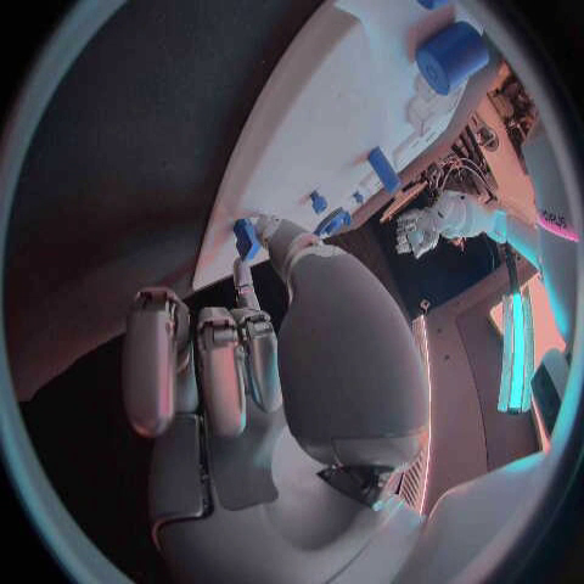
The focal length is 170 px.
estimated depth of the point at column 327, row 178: 13.1 cm
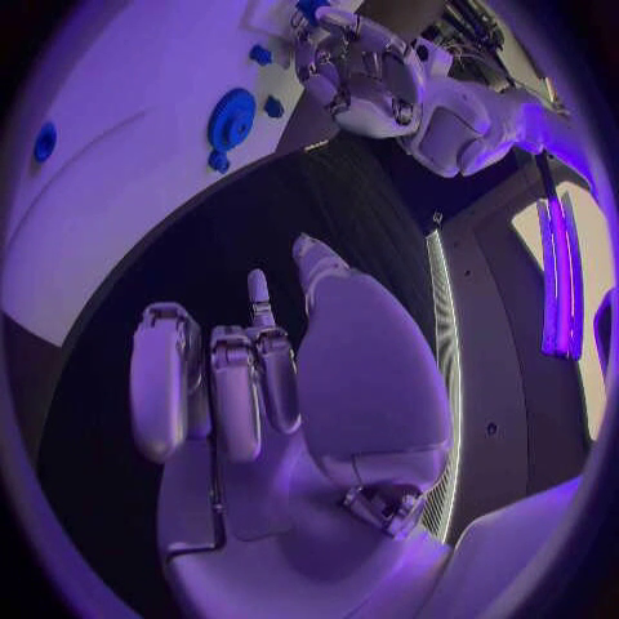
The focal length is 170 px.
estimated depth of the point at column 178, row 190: 14.6 cm
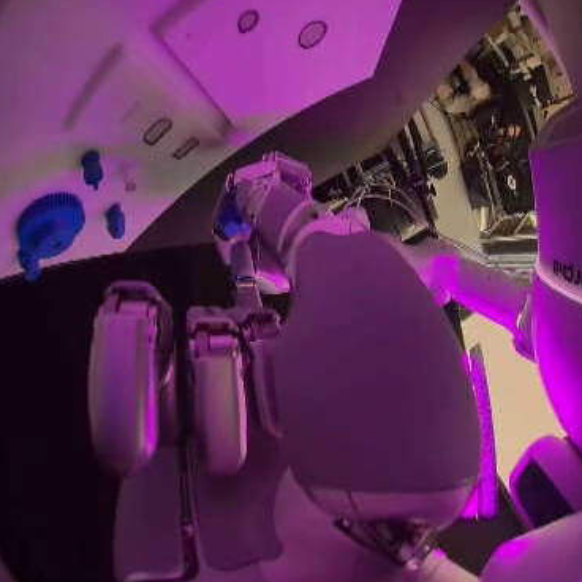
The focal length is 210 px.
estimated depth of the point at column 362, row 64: 15.6 cm
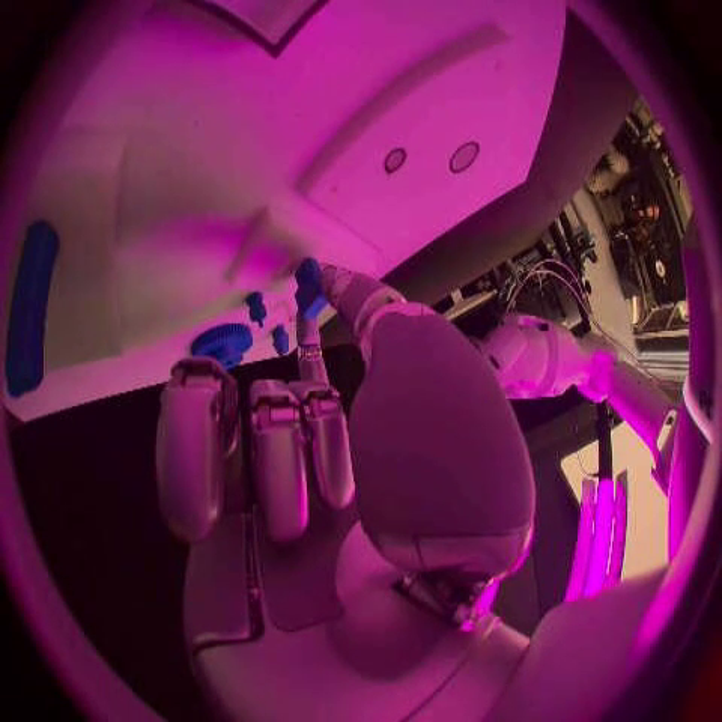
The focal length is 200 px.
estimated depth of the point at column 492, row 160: 9.5 cm
